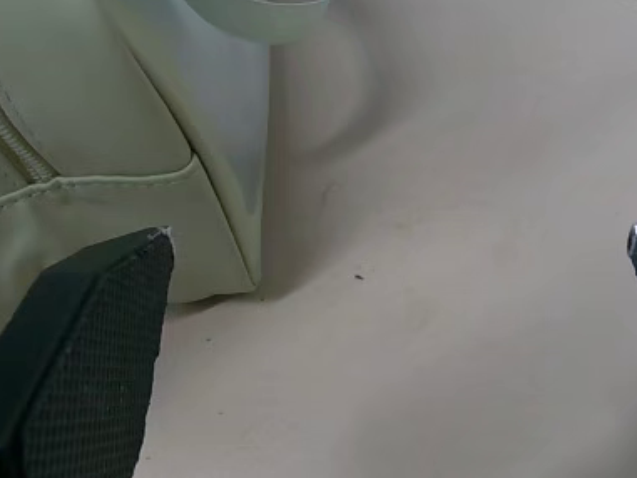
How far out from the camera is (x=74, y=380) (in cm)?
6.8

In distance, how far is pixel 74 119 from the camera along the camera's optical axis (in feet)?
0.549

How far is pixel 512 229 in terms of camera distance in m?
0.224

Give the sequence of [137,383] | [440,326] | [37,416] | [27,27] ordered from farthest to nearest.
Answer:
[440,326]
[27,27]
[137,383]
[37,416]

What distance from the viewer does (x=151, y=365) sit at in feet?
0.306

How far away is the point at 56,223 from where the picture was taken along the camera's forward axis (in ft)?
0.623

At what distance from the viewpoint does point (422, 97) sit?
281 millimetres

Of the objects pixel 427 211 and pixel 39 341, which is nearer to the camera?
pixel 39 341

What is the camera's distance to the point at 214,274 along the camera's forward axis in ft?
0.706

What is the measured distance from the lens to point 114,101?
0.165 metres

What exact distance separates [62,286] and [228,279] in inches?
5.56

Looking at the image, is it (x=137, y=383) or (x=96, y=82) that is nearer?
(x=137, y=383)

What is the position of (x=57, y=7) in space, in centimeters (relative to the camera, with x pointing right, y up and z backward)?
(-6.1, 5.4, -15.2)

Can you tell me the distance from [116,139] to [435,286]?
0.110 m

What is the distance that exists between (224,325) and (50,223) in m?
0.071

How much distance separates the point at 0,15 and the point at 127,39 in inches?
1.15

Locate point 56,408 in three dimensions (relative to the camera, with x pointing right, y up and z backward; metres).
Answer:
(-0.025, -0.016, -0.065)

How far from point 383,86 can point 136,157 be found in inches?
5.76

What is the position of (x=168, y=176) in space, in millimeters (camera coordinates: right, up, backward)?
(-41, 17, -181)

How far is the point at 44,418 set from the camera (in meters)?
0.063

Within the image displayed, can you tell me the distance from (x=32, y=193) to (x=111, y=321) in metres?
0.119

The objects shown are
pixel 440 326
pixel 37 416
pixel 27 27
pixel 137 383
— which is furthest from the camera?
pixel 440 326
